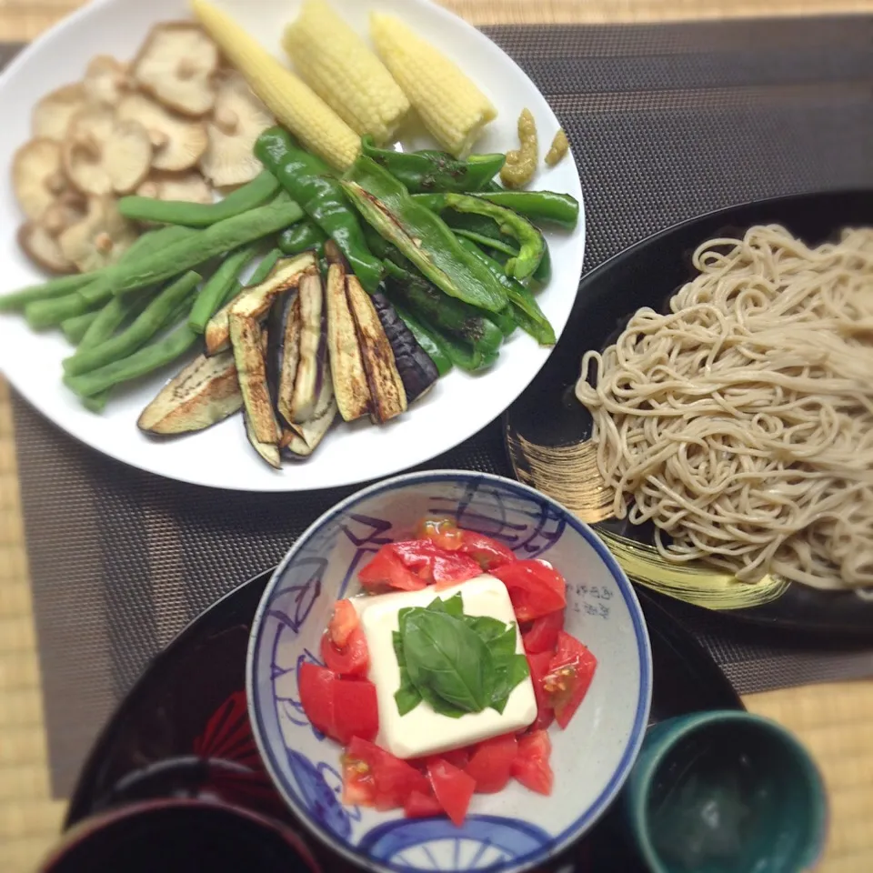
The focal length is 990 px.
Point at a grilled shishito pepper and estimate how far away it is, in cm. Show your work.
Position in the image: (420, 235)
Endpoints: (349, 170), (498, 310)
Size in pixels = sqrt((498 - 349)^2 + (310 - 170)^2) = 204 px
Physical size: about 8.6 cm
Depth = focal length * physical size / size in pixels = 990 * 8.6 / 204 = 41.7 cm
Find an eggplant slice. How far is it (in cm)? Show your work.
Position in the image: (344, 350)
Endpoints: (326, 246), (355, 419)
Size in pixels = sqrt((355 - 326)^2 + (419 - 246)^2) = 175 px
Physical size: about 7.2 cm
Depth = focal length * physical size / size in pixels = 990 * 7.2 / 175 = 40.7 cm
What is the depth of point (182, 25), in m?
0.411
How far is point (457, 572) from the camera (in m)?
0.385
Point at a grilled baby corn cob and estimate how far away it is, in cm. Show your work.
Position in the image: (432, 85)
Endpoints: (372, 14), (477, 137)
Size in pixels = sqrt((477 - 372)^2 + (137 - 14)^2) = 162 px
Physical size: about 6.9 cm
Depth = focal length * physical size / size in pixels = 990 * 6.9 / 162 = 42.2 cm
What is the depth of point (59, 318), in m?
0.397
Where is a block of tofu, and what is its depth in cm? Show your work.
Position in the image: (423, 717)
Endpoints: (416, 591), (456, 747)
Size in pixels = sqrt((456 - 416)^2 + (747 - 591)^2) = 161 px
Physical size: about 6.0 cm
Depth = focal length * physical size / size in pixels = 990 * 6.0 / 161 = 36.9 cm
